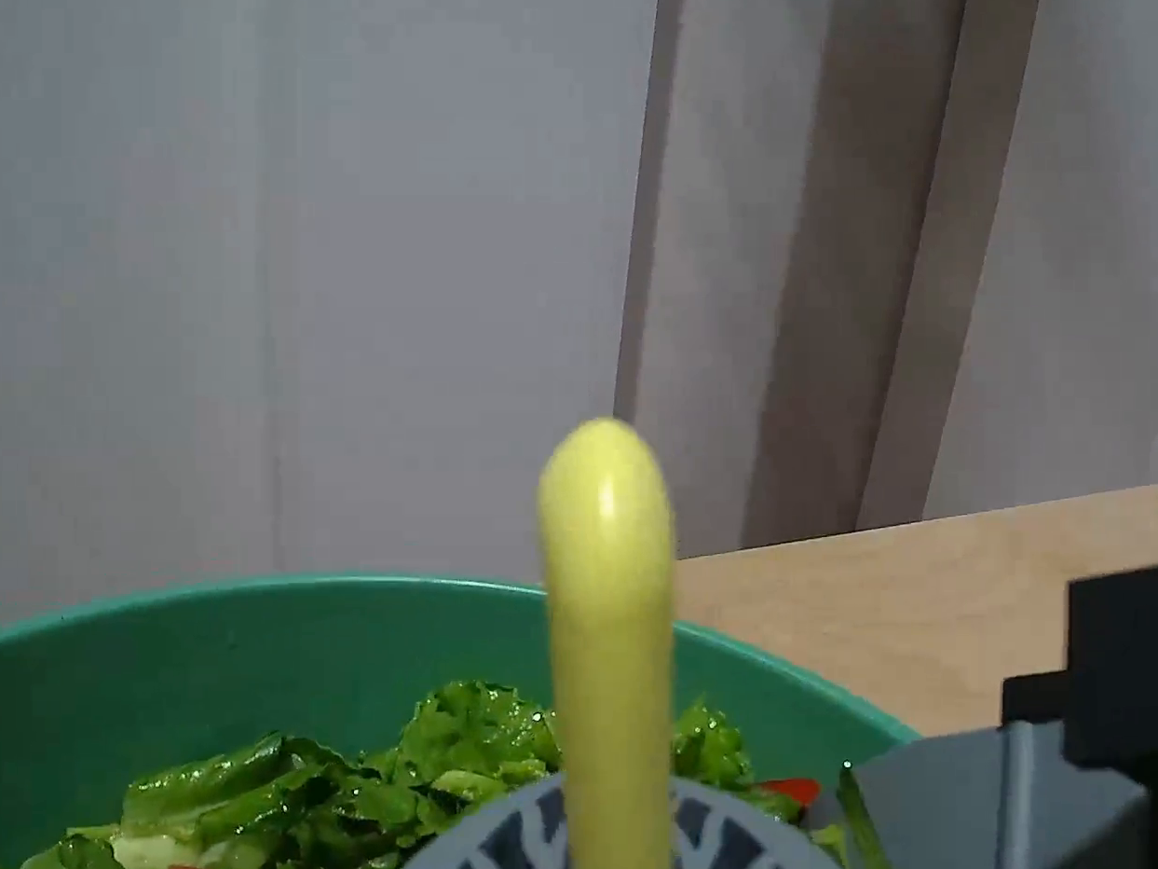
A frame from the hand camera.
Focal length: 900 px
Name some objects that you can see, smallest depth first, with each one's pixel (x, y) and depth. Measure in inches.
green lettuce leaf: [163, 800]; 7.1 in
green lettuce leaf: [494, 732]; 7.8 in

